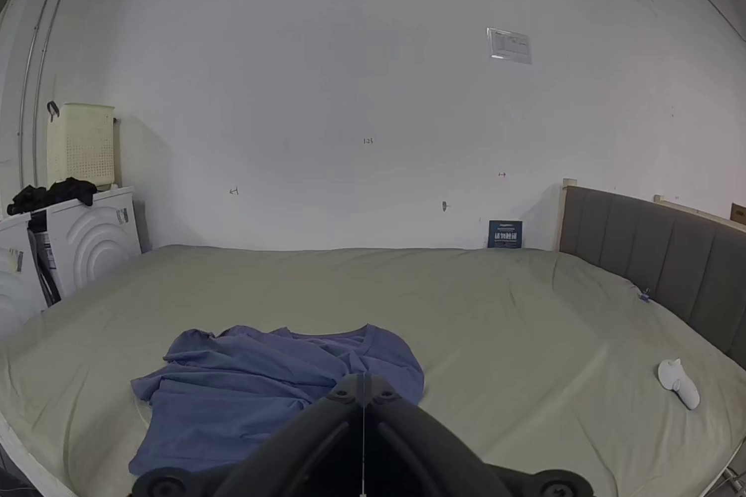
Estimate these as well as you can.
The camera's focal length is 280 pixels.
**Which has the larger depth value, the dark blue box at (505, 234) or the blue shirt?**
the dark blue box

